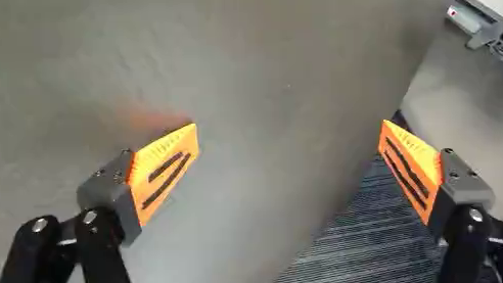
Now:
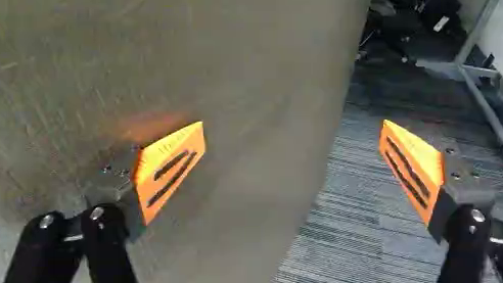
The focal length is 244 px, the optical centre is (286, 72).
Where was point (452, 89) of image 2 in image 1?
hidden
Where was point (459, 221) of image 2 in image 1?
on the gripper
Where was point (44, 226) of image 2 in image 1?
on the gripper
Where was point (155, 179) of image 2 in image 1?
on the gripper
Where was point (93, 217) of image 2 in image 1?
on the gripper
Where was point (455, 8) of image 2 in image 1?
out of view
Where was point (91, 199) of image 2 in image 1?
on the gripper
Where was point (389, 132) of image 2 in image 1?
on the gripper
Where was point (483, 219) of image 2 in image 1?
on the gripper
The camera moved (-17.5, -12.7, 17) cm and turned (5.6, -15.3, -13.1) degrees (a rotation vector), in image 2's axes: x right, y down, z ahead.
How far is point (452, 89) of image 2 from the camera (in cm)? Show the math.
Match in image 1: hidden, so can't triangulate
Depth by eye ~ 162.7 cm
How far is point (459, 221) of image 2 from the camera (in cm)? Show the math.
Match in image 1: it moves with the camera, so can't triangulate
Depth by eye ~ 10.3 cm
